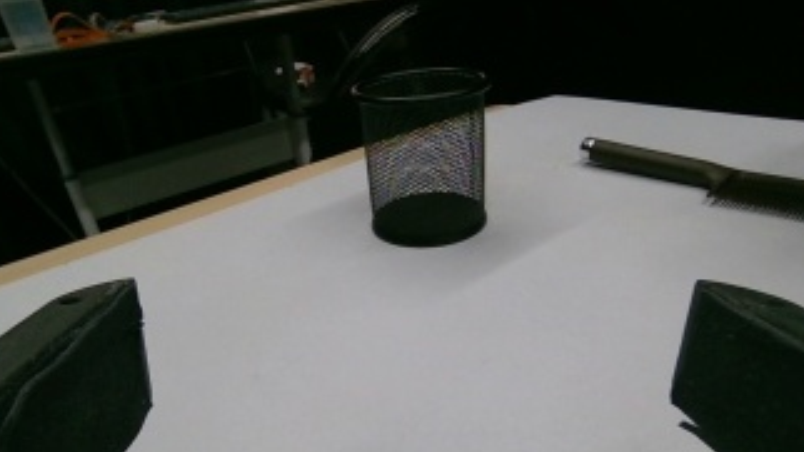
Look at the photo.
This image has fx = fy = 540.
> If a tool must reach the comb from the side facing the cup, is that right or left, from the camera's view?
left
> Where, left or right, would the comb be in a left-right mirrored copy of the picture?
left
